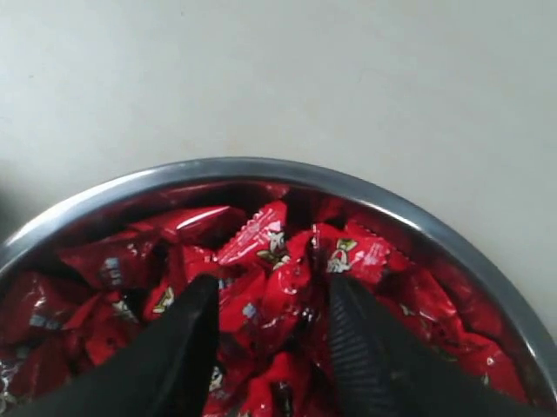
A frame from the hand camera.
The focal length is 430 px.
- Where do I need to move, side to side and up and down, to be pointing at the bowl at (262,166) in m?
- Shift it 0.004 m to the left and 0.029 m up.
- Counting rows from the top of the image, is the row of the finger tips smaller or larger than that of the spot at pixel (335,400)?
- The row number is smaller for the finger tips.
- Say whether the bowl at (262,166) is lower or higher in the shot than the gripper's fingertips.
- The bowl at (262,166) is higher in the shot.
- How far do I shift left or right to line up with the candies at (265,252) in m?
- 0.003 m to the left, approximately.
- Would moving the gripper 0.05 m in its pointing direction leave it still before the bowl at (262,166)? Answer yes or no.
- No.
